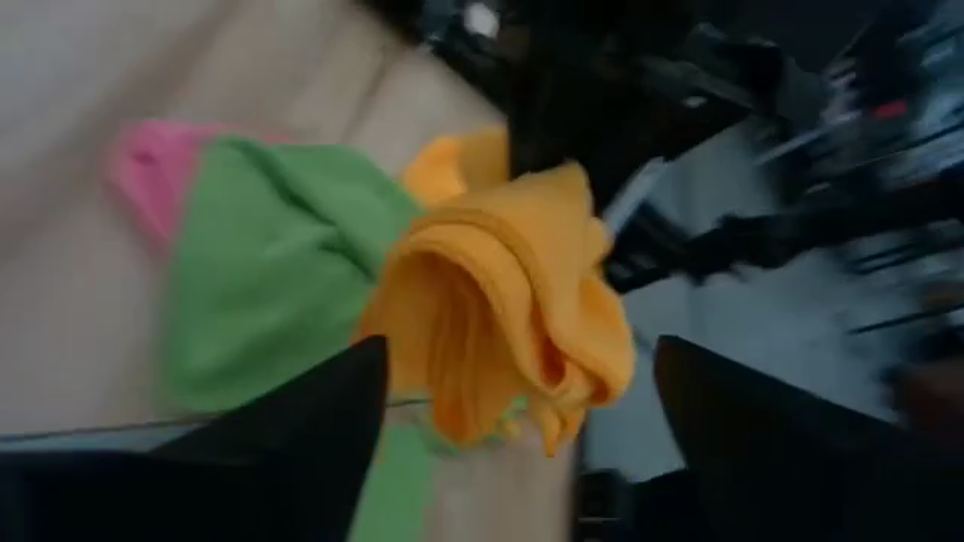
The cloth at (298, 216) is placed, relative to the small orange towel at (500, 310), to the left in this shot.
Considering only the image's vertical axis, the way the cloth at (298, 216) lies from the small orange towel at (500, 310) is up.
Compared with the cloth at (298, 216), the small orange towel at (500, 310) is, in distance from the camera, closer.
